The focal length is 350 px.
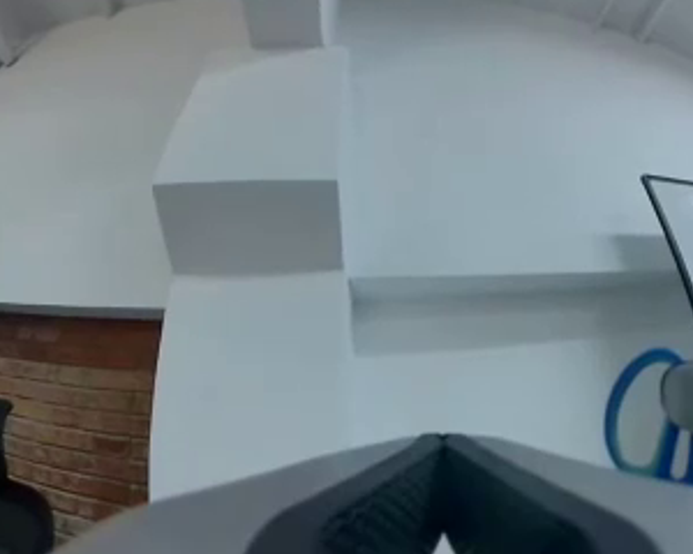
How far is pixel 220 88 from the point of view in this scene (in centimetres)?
86.2

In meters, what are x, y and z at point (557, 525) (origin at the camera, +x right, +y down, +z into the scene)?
(0.040, 0.053, 0.054)

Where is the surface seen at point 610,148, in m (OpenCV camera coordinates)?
(0.929, -0.475, 0.965)

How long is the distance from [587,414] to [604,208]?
2.051 ft

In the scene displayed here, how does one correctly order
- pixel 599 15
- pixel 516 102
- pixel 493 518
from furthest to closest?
pixel 599 15, pixel 516 102, pixel 493 518

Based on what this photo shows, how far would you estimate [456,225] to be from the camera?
85.3 centimetres

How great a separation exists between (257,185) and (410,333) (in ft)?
1.692

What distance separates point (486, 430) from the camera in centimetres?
78.2

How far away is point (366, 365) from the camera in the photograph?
88.0 centimetres

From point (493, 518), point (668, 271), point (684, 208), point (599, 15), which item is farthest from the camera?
point (599, 15)

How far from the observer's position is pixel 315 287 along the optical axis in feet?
2.553

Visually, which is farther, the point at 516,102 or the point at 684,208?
the point at 516,102

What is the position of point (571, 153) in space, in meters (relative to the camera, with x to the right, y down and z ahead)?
(0.731, -0.422, 0.953)

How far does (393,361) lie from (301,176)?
1.631ft

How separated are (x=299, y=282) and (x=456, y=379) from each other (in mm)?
456

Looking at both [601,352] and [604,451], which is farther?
[601,352]

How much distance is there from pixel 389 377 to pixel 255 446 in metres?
0.360

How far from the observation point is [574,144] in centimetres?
97.2

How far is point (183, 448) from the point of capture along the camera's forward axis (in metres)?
0.663

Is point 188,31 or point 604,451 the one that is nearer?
point 604,451

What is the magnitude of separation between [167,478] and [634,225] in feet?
4.488

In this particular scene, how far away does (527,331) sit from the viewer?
0.873m

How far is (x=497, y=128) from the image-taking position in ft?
3.304
